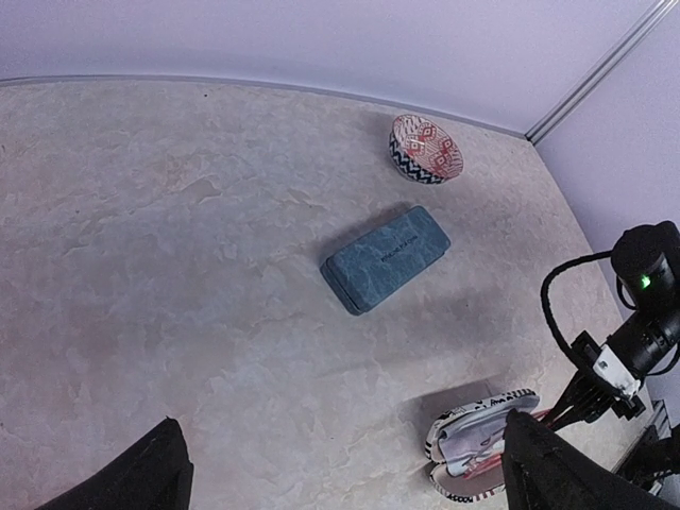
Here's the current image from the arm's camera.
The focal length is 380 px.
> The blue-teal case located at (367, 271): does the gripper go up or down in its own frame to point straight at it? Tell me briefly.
You'd move down.
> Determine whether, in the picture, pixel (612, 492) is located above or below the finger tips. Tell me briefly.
In the picture, pixel (612, 492) is below the finger tips.
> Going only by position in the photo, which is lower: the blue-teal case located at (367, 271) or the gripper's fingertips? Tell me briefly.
The gripper's fingertips are lower in the photo.
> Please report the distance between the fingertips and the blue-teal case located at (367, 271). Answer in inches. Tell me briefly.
11.1 in from the fingertips.
